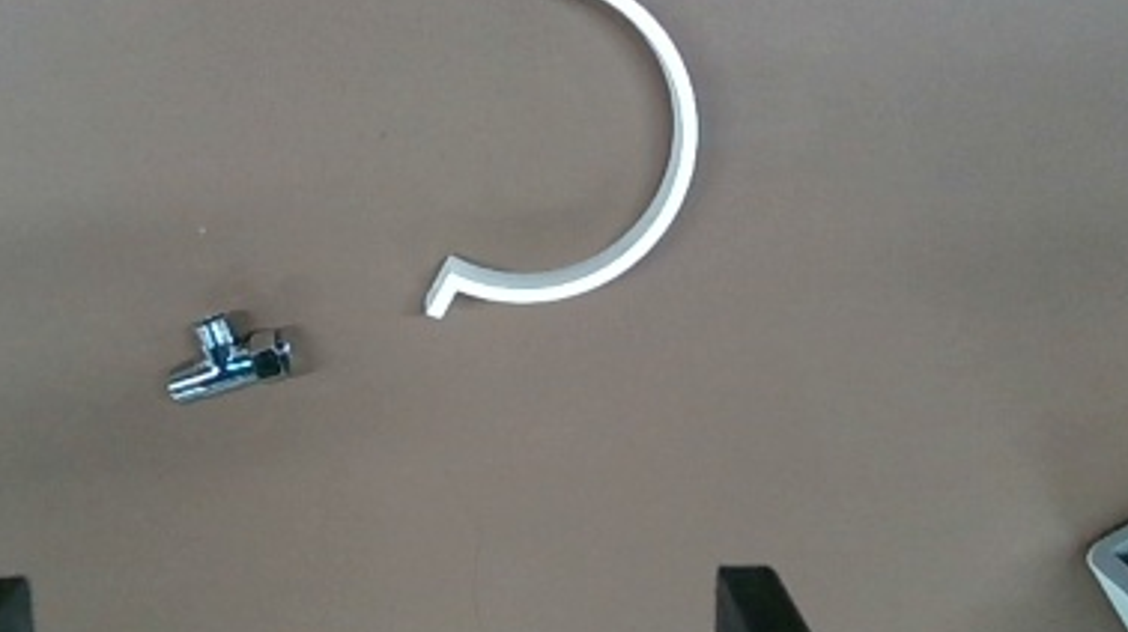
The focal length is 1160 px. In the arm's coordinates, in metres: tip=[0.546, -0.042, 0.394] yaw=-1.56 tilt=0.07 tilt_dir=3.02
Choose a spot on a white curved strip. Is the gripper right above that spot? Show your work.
White curved strip: at (461, 275)
Where the gripper would land: (440, 160)
Gap right in the picture ≈ 0.008 m
Gap up in the picture ≈ -0.054 m
Picture right, in the arm's axes = (cos(yaw), sin(yaw)) = (cos(-1.56), sin(-1.56)) = (0.011, -1.000)
Picture up, in the arm's axes = (-sin(yaw), cos(yaw)) = (1.000, 0.011)
Move = gap right × picture right + gap up × picture up = 0.008 × (0.011, -1.000) + (-0.054) × (1.000, 0.011) = (-0.054, -0.009) m
Target = tip + move = (0.546, -0.042) + (-0.054, -0.009) = (0.492, -0.051) m
Distance to move = √((-0.054)² + (-0.009)²) = 0.055 m
Lined up (within 0.02 m)? 0.055 ≥ 0.02, so no
